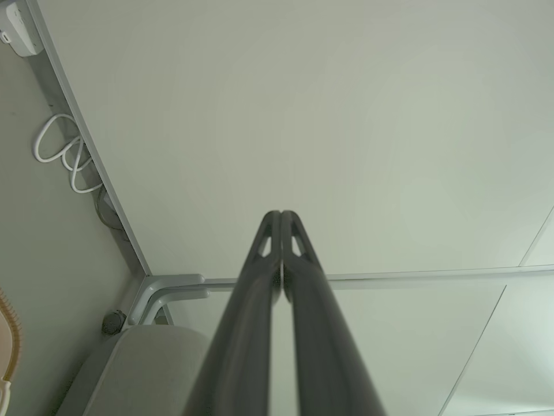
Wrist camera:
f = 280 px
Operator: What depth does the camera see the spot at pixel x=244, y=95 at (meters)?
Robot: Roughly 0.585 m from the viewpoint.
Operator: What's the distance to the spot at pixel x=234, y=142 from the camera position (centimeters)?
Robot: Estimated at 64.6 cm.
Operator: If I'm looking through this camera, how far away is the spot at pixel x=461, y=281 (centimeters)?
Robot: Its depth is about 87.8 cm.
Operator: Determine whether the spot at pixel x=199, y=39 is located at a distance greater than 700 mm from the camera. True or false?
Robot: False.
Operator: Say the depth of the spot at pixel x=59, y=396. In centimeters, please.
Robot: It's about 62.6 cm away.
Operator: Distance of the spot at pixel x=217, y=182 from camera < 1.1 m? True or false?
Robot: True.
